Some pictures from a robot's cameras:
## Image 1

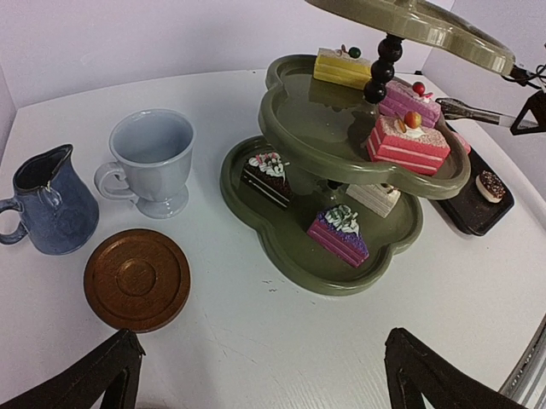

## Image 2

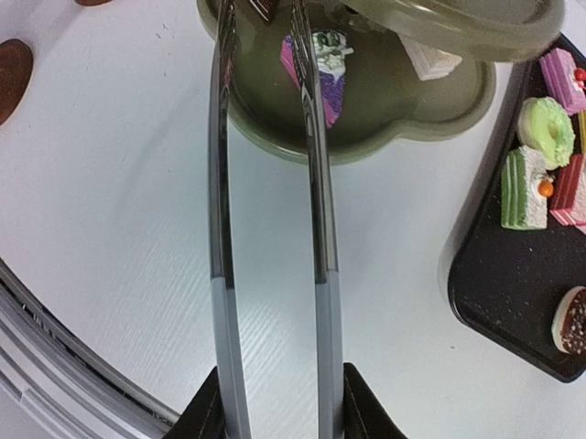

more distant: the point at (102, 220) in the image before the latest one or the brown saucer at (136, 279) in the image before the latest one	the point at (102, 220) in the image before the latest one
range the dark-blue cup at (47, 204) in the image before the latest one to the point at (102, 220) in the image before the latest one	0.08 m
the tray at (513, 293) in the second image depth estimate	0.23 m
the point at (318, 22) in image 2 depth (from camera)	0.23 m
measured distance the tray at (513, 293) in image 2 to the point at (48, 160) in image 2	0.44 m
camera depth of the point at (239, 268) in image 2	0.23 m
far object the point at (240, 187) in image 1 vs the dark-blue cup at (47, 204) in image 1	the point at (240, 187) in image 1
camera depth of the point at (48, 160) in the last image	0.23 m
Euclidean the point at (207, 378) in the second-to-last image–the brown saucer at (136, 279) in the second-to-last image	0.12 m
